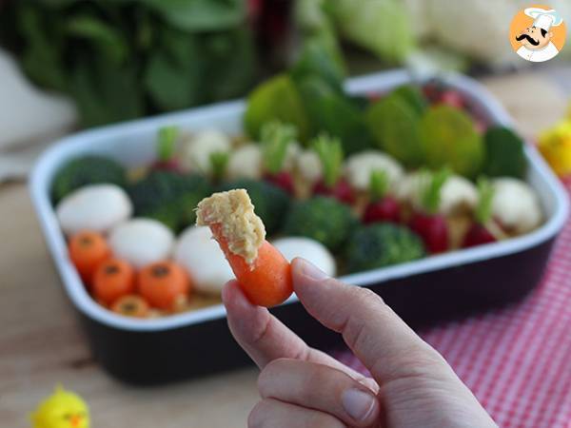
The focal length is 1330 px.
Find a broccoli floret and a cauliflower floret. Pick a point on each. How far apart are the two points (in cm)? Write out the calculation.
Broccoli floret: at (168, 197), depth ≈ 77.4 cm
Cauliflower floret: at (449, 193), depth ≈ 77.0 cm
Gap across the image ≈ 16.3 cm
Depth gap = 77.4 - 77.0 = 0.4 cm
Straight-line distance = sqrt(gap across the image^2 + depth gap^2) = sqrt(16.3^2 + 0.4^2) = 16.3 cm
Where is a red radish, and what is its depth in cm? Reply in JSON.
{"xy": [431, 215], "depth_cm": 75.6}
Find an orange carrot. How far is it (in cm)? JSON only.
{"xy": [259, 273], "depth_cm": 52.8}
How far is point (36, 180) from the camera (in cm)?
78.0
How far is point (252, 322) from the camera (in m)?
0.565
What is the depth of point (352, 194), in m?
0.793
